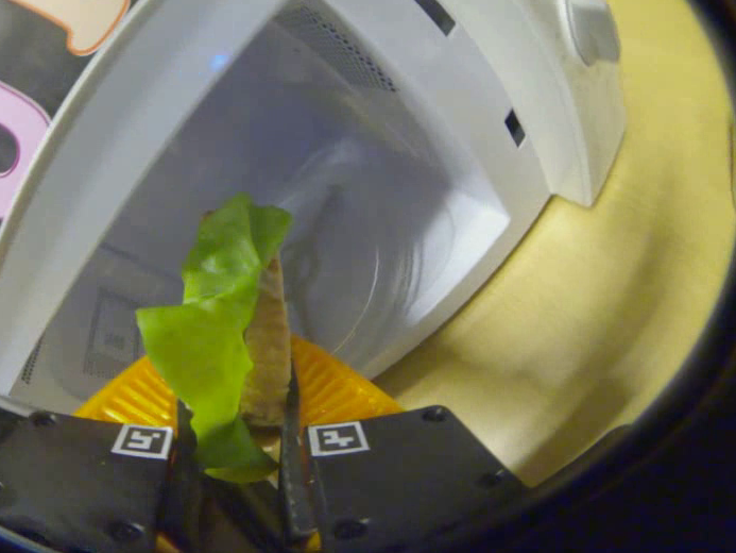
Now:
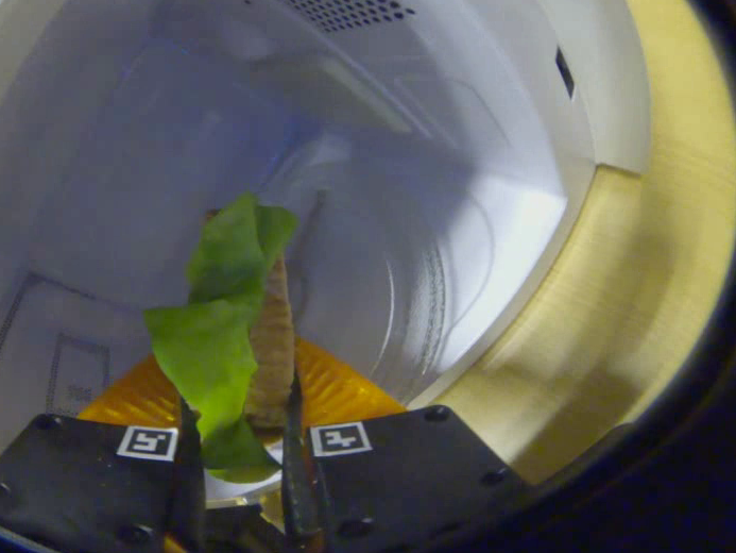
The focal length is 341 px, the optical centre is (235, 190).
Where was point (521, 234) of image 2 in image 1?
[476, 238]
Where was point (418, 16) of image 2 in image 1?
[403, 92]
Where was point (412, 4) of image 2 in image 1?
[399, 86]
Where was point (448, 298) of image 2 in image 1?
[415, 276]
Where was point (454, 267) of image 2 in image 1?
[423, 255]
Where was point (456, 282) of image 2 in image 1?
[422, 266]
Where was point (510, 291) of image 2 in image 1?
[461, 278]
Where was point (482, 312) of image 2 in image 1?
[438, 290]
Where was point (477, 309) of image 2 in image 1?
[434, 288]
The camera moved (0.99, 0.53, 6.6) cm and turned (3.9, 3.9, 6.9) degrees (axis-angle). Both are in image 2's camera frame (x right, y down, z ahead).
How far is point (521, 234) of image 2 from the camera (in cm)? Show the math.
Match in image 1: (476, 238)
Lens distortion: too large to triangulate
Depth: about 11.7 cm
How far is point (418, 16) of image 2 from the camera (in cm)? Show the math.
Match in image 1: (403, 92)
Lens distortion: too large to triangulate
Depth: about 7.0 cm
